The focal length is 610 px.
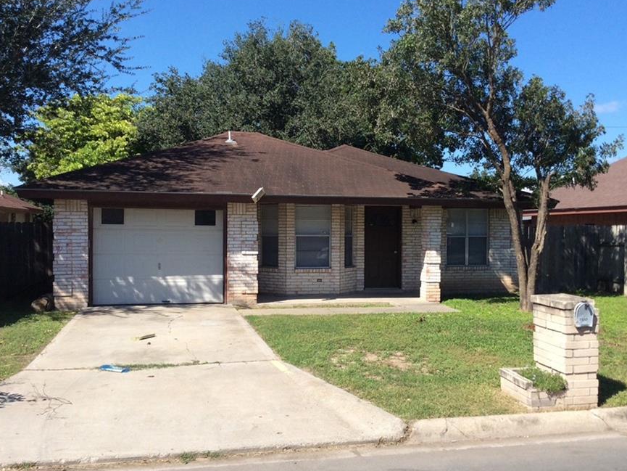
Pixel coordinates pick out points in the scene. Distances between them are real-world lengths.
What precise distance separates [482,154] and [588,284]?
6.19 meters

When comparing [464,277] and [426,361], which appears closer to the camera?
[426,361]

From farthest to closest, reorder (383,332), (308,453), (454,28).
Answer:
(454,28) > (383,332) > (308,453)

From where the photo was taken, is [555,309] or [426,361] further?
[426,361]

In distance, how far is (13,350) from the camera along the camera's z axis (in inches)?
342

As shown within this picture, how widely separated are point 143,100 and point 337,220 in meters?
25.4

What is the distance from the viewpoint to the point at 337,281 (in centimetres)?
1492

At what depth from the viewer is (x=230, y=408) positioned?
6293 millimetres

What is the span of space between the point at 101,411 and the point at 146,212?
771cm

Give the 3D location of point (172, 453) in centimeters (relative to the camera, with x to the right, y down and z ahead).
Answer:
(-120, 184, 517)

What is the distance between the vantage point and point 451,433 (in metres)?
5.72

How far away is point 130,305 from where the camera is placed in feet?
43.2

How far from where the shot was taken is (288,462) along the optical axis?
16.8 feet

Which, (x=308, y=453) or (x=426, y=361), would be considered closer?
(x=308, y=453)

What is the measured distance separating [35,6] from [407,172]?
9801 mm

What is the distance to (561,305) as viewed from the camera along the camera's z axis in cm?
633

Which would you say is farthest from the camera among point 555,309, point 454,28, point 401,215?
point 401,215

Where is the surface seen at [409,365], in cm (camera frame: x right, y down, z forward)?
(126, 171, 807)

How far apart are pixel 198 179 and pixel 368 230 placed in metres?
4.83

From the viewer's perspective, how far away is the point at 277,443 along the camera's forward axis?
540cm

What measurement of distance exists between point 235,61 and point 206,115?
289 centimetres

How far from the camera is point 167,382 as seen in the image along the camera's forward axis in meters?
7.19

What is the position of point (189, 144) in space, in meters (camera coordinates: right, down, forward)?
(-3.41, -2.49, 16.76)
